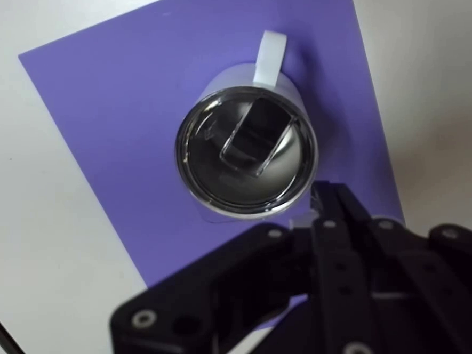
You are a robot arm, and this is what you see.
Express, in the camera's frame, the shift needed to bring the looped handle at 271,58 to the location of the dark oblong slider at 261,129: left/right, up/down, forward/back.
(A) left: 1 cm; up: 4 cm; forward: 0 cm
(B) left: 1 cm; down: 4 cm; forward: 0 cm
(B) left: 1 cm; down: 4 cm; forward: 0 cm
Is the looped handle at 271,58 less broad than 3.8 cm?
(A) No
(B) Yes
(B) Yes
